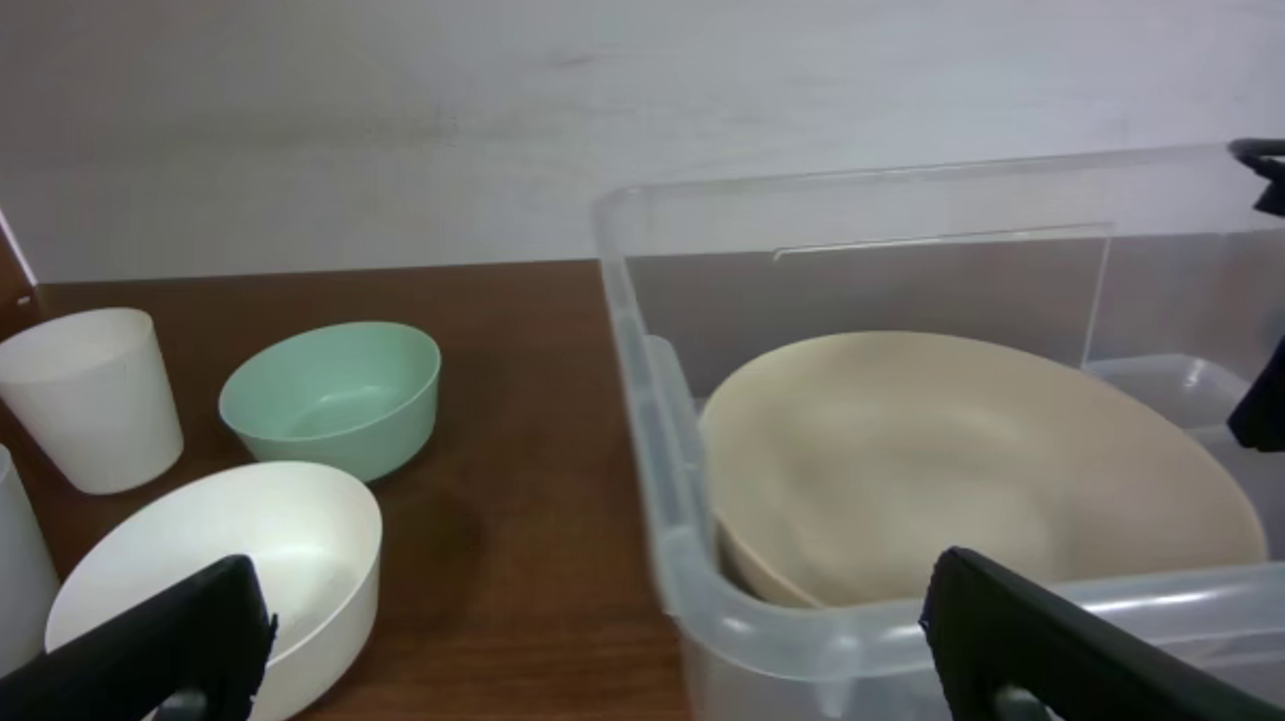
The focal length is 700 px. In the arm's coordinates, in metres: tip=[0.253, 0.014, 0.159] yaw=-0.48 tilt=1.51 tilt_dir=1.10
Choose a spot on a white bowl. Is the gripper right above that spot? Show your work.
White bowl: at (287, 513)
Going straight down, the gripper lands: below the picture
Offset right in the picture ≈ -0.152 m
Offset up in the picture ≈ 0.169 m
Picture right, in the arm's axes = (cos(yaw), sin(yaw)) = (cos(-0.48), sin(-0.48)) = (0.887, -0.462)
Picture up, in the arm's axes = (-sin(yaw), cos(yaw)) = (0.462, 0.887)
Move = offset right * picture right + offset up * picture up = -0.152 * (0.887, -0.462) + 0.169 * (0.462, 0.887) = (-0.057, 0.220) m
Target = tip + move = (0.253, 0.014) + (-0.057, 0.220) = (0.196, 0.234) m
Distance to move = sqrt((-0.057)^2 + 0.220^2) = 0.227 m
Lined up (within 0.02 m)? 0.227 >= 0.02, so no
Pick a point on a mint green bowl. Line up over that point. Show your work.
Mint green bowl: at (329, 399)
Going straight down, the gripper lands: below the picture
Offset right in the picture ≈ -0.181 m
Offset up in the picture ≈ 0.290 m
Picture right, in the arm's axes = (cos(yaw), sin(yaw)) = (cos(-0.48), sin(-0.48)) = (0.887, -0.462)
Picture up, in the arm's axes = (-sin(yaw), cos(yaw)) = (0.462, 0.887)
Move = offset right * picture right + offset up * picture up = -0.181 * (0.887, -0.462) + 0.290 * (0.462, 0.887) = (-0.027, 0.341) m
Target = tip + move = (0.253, 0.014) + (-0.027, 0.341) = (0.226, 0.355) m
Distance to move = sqrt((-0.027)^2 + 0.341^2) = 0.342 m
Lined up before the move (within 0.02 m)? 0.342 >= 0.02, so no
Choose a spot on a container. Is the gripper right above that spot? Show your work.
Container: at (1093, 259)
Going straight down, the gripper lands: below the picture
Offset right in the picture ≈ 0.272 m
Offset up in the picture ≈ 0.297 m
Picture right, in the arm's axes = (cos(yaw), sin(yaw)) = (cos(-0.48), sin(-0.48)) = (0.887, -0.462)
Picture up, in the arm's axes = (-sin(yaw), cos(yaw)) = (0.462, 0.887)
Move = offset right * picture right + offset up * picture up = 0.272 * (0.887, -0.462) + 0.297 * (0.462, 0.887) = (0.378, 0.138) m
Target = tip + move = (0.253, 0.014) + (0.378, 0.138) = (0.631, 0.152) m
Distance to move = sqrt(0.378^2 + 0.138^2) = 0.402 m
Lined up (within 0.02 m)? 0.402 >= 0.02, so no
